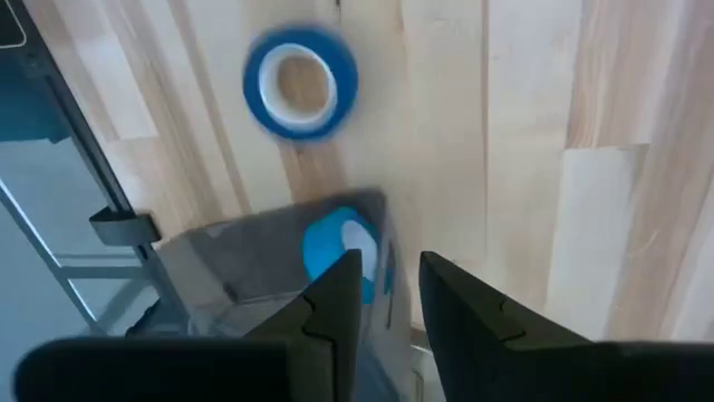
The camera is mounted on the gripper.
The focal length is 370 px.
> How far left or right of the fingertips is the larger tape roll at (304, 46) (millimetres)? Roughly is fine.
40 mm left or so.
> What's the depth to the larger tape roll at (304, 46) (millimetres)? Roughly is fine.
Maybe 199 mm.
